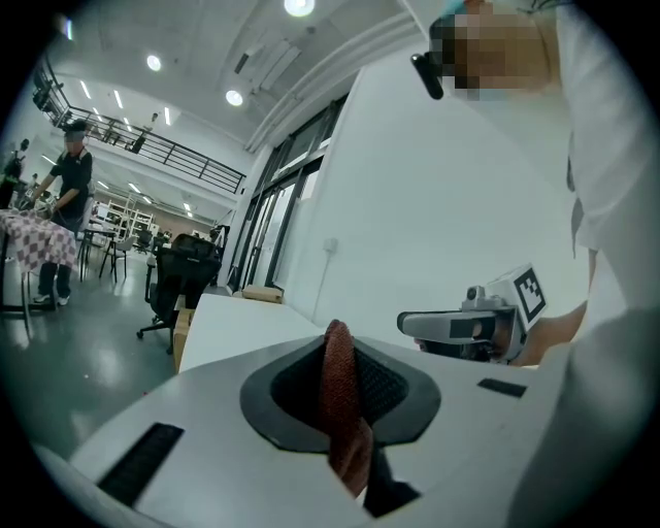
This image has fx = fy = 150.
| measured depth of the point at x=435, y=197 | 61 centimeters |
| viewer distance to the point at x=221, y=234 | 330 centimeters |
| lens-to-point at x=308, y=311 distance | 99 centimeters |
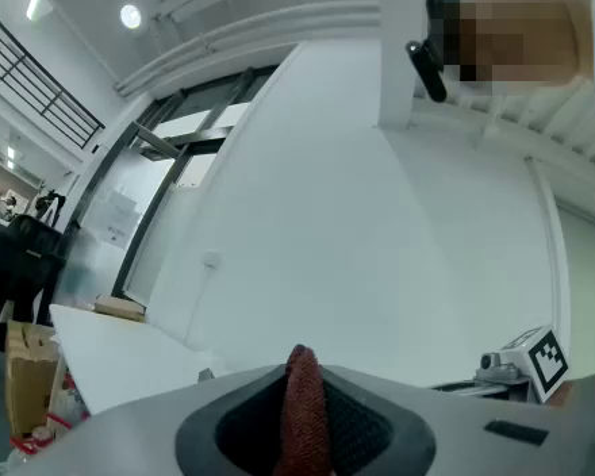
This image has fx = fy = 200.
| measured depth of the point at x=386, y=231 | 96 centimeters |
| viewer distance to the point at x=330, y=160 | 124 centimeters |
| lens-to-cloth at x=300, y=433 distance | 6 centimeters |
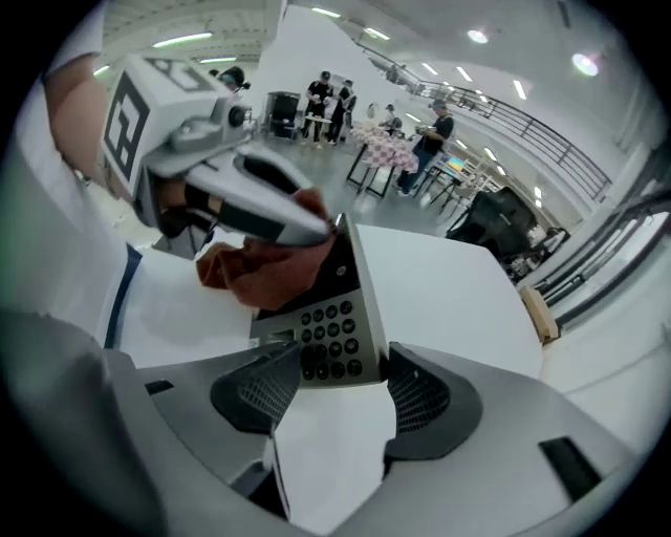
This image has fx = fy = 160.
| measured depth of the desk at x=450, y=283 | 35 centimeters |
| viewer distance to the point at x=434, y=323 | 27 centimeters |
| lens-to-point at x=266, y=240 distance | 10 centimeters |
